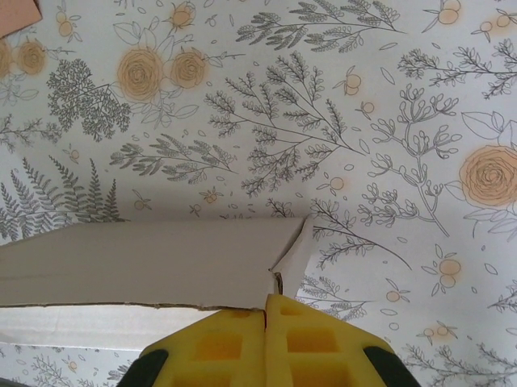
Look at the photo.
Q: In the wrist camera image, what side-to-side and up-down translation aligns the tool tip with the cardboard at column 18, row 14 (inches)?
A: Left 7.9 inches, up 3.8 inches
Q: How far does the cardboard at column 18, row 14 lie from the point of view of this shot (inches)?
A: 10.2 inches
